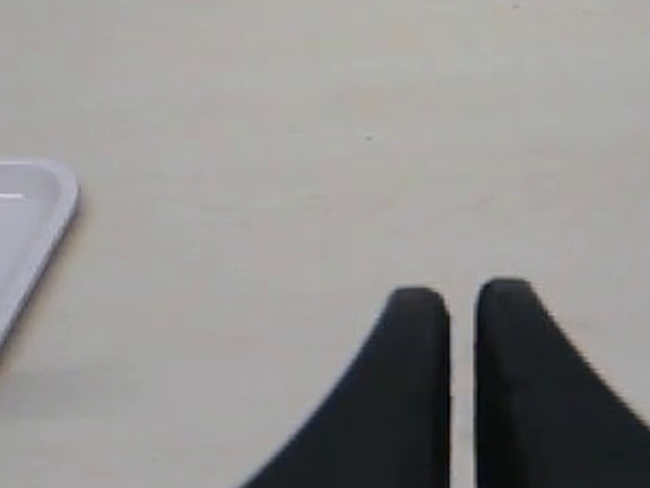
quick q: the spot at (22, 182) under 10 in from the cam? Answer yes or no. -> no
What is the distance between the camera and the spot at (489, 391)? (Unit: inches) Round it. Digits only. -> 4
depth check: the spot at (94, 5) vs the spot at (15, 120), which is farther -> spot at (94, 5)
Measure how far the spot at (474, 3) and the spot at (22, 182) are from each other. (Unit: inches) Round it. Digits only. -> 10
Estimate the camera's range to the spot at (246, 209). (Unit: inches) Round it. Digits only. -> 17
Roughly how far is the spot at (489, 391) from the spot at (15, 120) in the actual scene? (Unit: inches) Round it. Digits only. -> 18
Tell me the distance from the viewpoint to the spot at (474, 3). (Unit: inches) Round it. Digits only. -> 22
